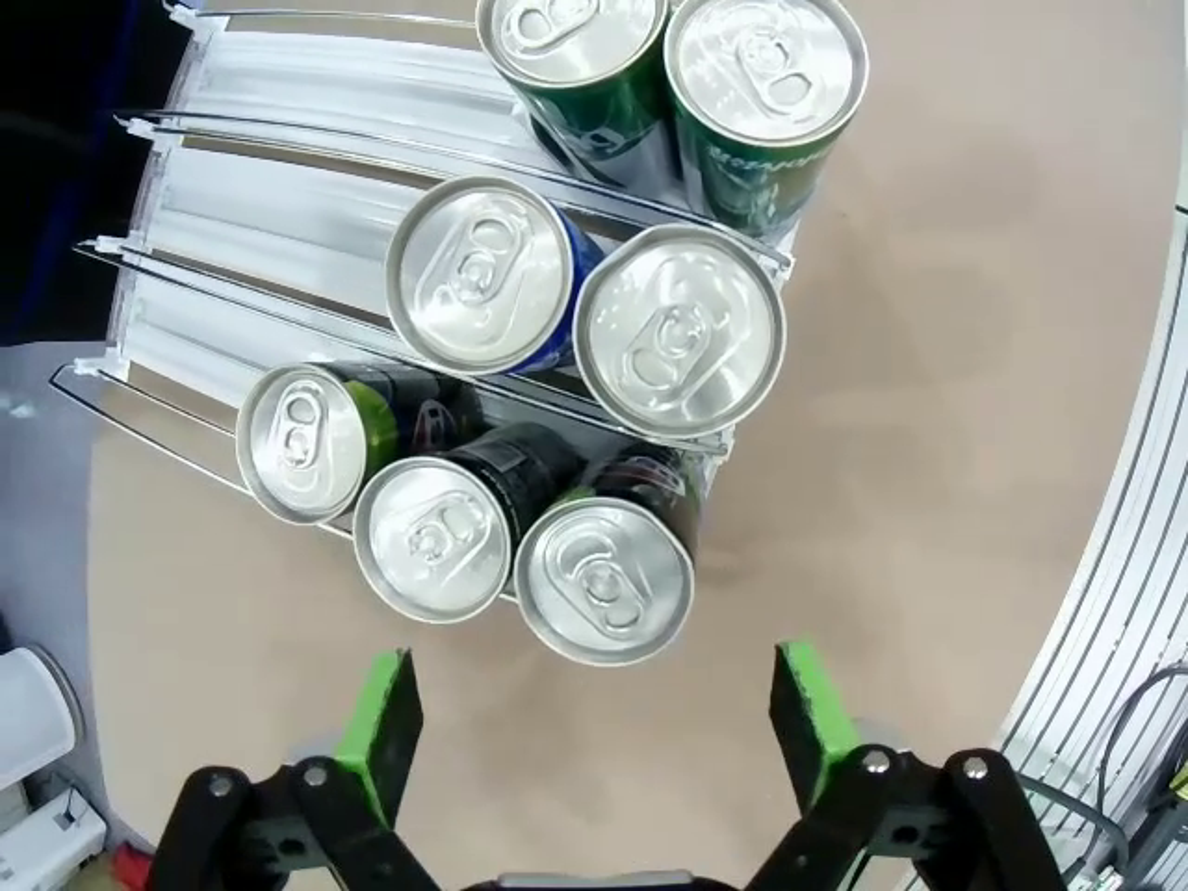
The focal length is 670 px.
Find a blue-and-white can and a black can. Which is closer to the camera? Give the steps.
Blue-and-white can: at (489, 264), depth ≈ 16.4 cm
Black can: at (526, 463), depth ≈ 22.6 cm
Depths: 16.4 < 22.6
Answer: blue-and-white can
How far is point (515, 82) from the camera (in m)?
0.16
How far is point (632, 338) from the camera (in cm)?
16.0
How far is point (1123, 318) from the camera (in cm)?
25.8
